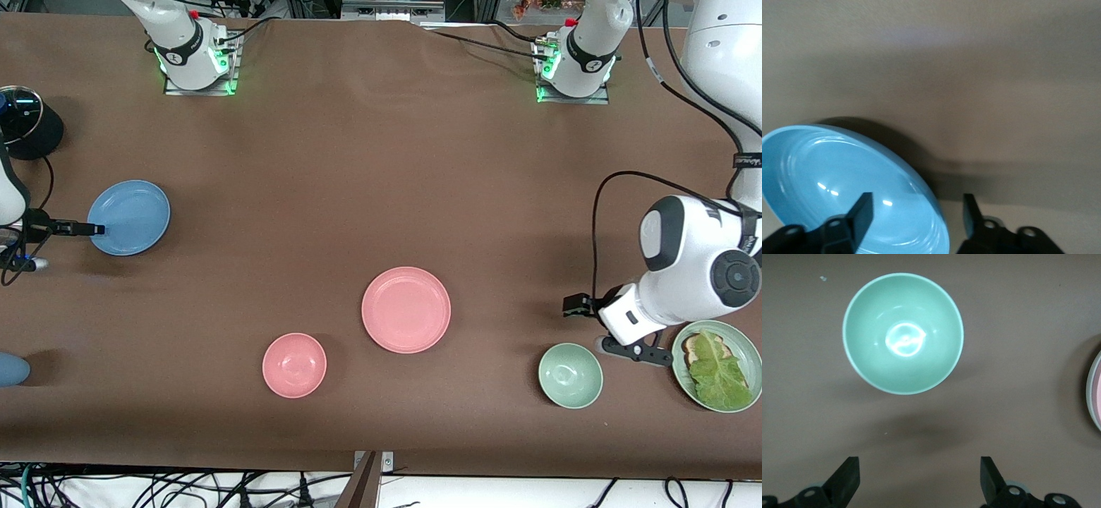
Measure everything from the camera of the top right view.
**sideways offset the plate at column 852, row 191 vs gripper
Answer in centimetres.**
6.9 to the left

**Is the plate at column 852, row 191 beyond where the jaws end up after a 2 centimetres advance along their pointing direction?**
yes

